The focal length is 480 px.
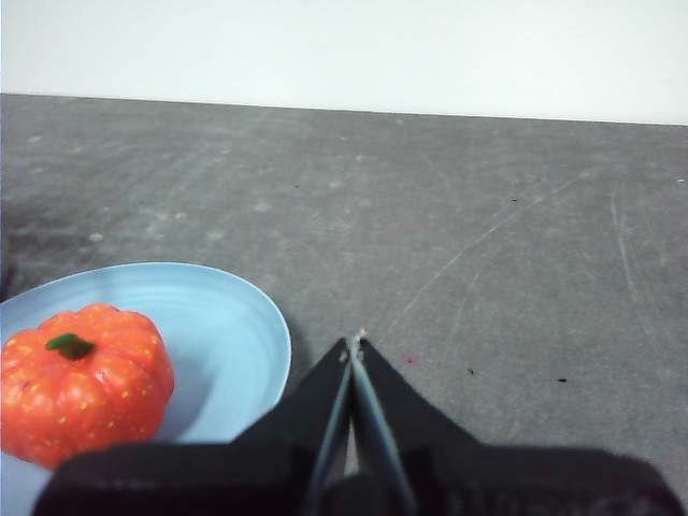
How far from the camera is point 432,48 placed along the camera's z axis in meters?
0.683

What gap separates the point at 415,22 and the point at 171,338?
0.556 m

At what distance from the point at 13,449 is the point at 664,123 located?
80.6cm

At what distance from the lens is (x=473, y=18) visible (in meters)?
0.655

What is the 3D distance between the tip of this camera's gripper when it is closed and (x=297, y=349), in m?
0.182

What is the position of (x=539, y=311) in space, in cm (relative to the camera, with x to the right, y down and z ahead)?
(13.0, 3.8, 33.9)

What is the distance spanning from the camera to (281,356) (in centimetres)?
28.1

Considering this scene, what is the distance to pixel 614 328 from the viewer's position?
0.324 meters

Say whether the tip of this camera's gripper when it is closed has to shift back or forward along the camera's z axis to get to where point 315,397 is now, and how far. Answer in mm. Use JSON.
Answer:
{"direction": "back", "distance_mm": 41}

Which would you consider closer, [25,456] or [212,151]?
[25,456]

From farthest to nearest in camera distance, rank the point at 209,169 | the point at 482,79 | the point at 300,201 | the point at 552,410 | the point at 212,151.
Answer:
the point at 482,79 → the point at 212,151 → the point at 209,169 → the point at 300,201 → the point at 552,410

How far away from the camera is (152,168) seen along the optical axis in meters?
0.547

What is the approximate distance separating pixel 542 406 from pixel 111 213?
39.9 cm

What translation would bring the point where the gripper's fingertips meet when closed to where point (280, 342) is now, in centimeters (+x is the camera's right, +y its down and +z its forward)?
(-4.3, 2.5, 15.5)

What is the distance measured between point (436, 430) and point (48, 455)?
0.645 ft

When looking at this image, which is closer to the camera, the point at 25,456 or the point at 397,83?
the point at 25,456

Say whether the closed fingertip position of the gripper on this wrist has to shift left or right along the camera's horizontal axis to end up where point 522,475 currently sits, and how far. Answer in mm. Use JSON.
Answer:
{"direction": "right", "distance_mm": 19}

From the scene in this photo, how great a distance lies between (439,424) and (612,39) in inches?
28.14

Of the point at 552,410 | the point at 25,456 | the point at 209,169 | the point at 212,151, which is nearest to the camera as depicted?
the point at 25,456

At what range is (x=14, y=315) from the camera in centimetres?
30.3

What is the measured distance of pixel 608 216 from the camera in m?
0.453

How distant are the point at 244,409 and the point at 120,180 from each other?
0.355 metres

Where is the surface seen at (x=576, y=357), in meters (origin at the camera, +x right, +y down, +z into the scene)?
(0.139, 0.063, 0.302)

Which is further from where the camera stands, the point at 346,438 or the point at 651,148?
the point at 651,148

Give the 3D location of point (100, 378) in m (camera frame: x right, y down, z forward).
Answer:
(-0.111, 0.054, 0.214)

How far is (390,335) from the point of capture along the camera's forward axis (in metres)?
0.319

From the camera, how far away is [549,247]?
408mm
